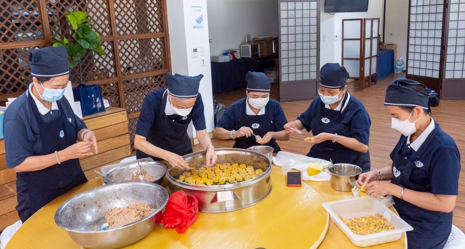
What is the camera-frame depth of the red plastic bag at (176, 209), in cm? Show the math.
Edges: (182, 190), (167, 228)
True size across the line of sight ~ 19.4 cm
Size in the image = sqrt((182 - 167)**2 + (228 - 190)**2) = 41 px
Focal length ~ 360 px
Depth = focal length * true size / size in the image = 360 * 19.4 / 41 = 170.3 cm
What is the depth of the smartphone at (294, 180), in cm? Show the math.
Edges: (294, 171), (294, 186)
True size across the line of sight ~ 8.7 cm
Size in the image = 186 - 171 = 15 px
Depth = focal length * true size / size in the image = 360 * 8.7 / 15 = 208.8 cm
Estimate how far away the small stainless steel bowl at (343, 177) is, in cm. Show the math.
Edges: (328, 169), (361, 169)
True size across the line of sight ~ 19.6 cm
Size in the image = 361 - 328 = 33 px
Depth = focal length * true size / size in the image = 360 * 19.6 / 33 = 213.8 cm
